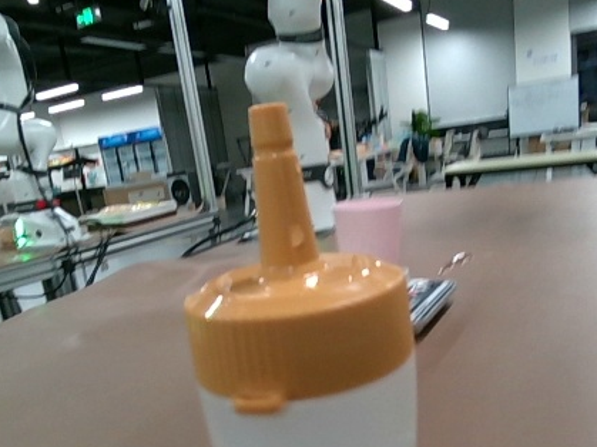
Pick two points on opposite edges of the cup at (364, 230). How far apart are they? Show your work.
True size ≈ 6.9 cm
Edge pixels: (335, 230), (401, 230)
Size in pixels = 401 − 335 = 66 px
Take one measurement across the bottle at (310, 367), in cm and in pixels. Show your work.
True size ≈ 5.0 cm
Edge pixels: (199, 382), (413, 355)
Size in pixels = √((413 − 199)² + (382 − 355)²) = 216 px
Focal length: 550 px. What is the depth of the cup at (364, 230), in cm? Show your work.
Distance from the camera = focal length × true size ÷ size in pixels = 550 × 6.9 ÷ 66 = 57.5 cm
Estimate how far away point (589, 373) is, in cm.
40.8
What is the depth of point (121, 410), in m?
0.452
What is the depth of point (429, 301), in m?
0.565
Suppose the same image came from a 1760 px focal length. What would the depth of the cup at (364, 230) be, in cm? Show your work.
Distance from the camera = focal length × true size ÷ size in pixels = 1760 × 6.9 ÷ 66 = 184.0 cm
